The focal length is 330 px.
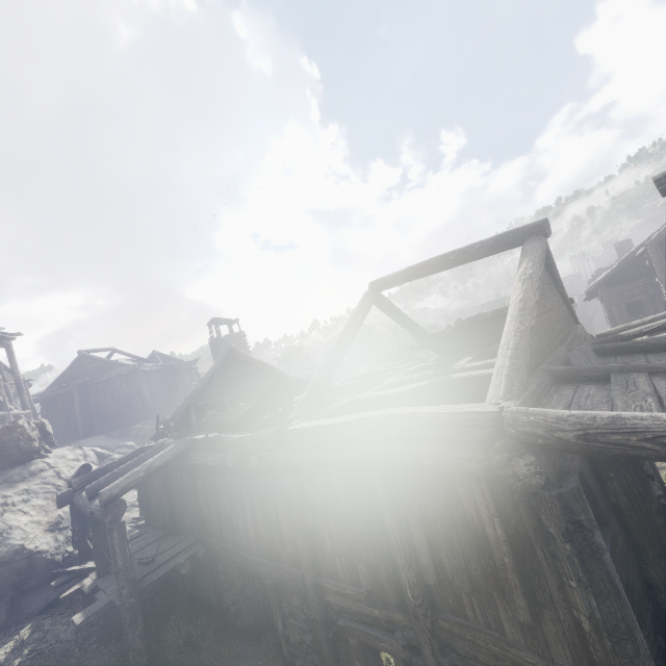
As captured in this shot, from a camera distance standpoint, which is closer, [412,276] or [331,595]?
[331,595]

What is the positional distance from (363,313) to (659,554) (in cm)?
750

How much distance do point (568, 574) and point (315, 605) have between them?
4827mm

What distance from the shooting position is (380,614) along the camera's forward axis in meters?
5.56

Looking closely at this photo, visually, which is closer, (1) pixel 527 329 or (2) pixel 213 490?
(1) pixel 527 329

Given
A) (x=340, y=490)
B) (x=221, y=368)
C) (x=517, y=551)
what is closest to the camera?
(x=517, y=551)

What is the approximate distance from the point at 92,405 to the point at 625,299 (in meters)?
43.2

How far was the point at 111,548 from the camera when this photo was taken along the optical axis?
8.27 meters

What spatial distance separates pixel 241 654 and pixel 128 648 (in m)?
2.76

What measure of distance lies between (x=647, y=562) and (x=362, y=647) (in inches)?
191

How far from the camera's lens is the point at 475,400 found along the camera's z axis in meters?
6.62

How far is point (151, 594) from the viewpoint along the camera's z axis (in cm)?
1045

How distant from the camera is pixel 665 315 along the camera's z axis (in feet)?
31.1

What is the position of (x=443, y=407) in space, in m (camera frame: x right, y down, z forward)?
(1.60, 1.07, 4.79)

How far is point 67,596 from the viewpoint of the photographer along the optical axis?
367 inches

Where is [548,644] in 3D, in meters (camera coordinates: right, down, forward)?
(2.52, 3.63, 3.88)

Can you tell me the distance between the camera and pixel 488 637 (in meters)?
4.33

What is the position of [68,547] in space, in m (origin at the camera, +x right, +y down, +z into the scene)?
(-10.64, 8.64, 13.38)

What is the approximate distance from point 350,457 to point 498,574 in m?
2.49

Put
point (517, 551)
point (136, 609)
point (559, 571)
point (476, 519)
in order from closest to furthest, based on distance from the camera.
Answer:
point (559, 571) < point (517, 551) < point (476, 519) < point (136, 609)

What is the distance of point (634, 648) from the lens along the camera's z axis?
3.34 m

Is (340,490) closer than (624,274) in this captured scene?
Yes

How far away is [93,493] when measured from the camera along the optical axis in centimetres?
991
